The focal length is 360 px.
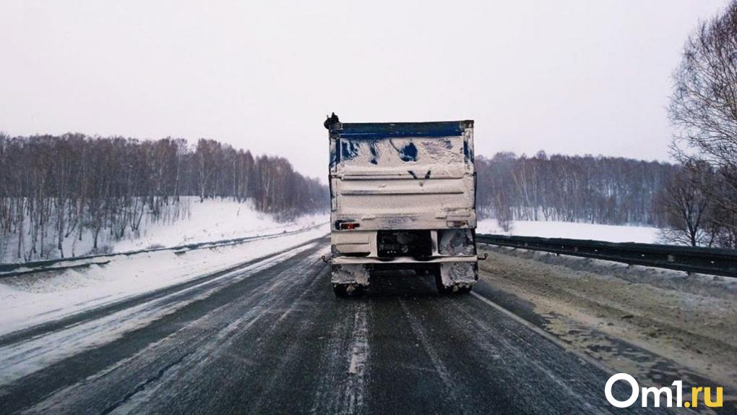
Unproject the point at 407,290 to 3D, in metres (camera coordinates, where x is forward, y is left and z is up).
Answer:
(7.46, -0.79, -1.70)

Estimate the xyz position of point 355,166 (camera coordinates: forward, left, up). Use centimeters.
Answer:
(644, 22, 72)

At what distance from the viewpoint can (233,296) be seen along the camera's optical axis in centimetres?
710

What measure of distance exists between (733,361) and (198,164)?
74297 millimetres

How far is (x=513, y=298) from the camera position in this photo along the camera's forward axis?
6500 mm

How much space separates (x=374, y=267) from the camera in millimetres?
6410

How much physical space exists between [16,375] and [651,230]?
5633 centimetres

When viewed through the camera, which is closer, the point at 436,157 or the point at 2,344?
the point at 2,344

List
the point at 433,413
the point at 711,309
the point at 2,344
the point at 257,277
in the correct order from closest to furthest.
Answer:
1. the point at 433,413
2. the point at 2,344
3. the point at 711,309
4. the point at 257,277

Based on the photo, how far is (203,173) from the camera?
218 feet

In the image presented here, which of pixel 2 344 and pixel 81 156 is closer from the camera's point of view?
pixel 2 344

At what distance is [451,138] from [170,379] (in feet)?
17.8

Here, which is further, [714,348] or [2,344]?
[2,344]

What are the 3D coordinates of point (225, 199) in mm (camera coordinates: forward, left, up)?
(70562, 27877, 1475)

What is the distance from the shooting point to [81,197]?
1593 inches

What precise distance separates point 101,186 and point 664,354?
5368 cm

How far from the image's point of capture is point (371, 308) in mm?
5820

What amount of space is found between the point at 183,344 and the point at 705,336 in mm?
5906

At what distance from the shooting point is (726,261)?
6031mm

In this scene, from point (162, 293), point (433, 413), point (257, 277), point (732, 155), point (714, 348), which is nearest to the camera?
point (433, 413)

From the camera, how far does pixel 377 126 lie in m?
6.56

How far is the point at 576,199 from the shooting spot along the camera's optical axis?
211 ft

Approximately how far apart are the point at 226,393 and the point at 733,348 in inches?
192
